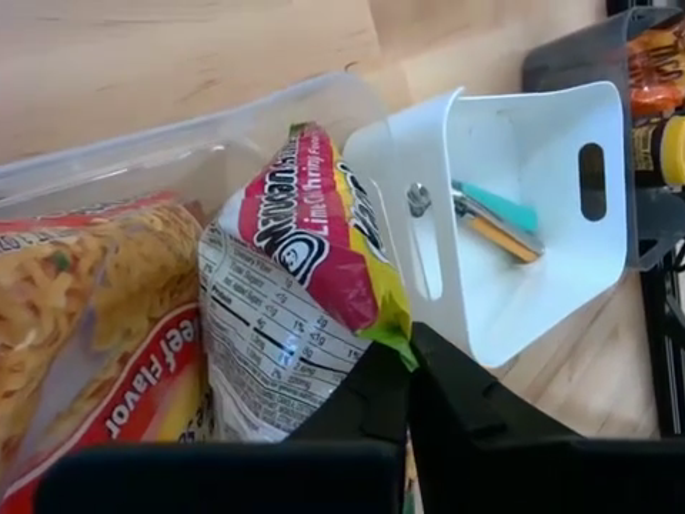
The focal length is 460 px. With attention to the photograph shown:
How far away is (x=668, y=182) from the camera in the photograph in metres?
0.324

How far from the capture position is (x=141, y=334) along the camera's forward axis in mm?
122

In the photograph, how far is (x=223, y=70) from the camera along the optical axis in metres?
0.217

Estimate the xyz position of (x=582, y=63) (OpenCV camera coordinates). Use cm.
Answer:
(17.8, -14.3, 33.5)

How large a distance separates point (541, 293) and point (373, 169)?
0.159 meters

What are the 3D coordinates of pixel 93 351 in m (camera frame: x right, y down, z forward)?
(-0.056, 0.021, 0.105)

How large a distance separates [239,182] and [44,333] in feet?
0.484

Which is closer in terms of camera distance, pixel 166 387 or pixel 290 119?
pixel 166 387

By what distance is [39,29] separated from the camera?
173mm

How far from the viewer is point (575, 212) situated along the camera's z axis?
345 millimetres

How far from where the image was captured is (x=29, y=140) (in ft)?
0.568

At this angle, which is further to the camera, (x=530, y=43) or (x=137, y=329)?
(x=530, y=43)

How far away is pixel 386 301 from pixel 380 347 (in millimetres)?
11

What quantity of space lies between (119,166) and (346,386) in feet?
0.528

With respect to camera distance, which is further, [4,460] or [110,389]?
[110,389]

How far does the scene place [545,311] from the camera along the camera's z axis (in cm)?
28.0

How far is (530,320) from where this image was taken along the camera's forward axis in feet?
0.892
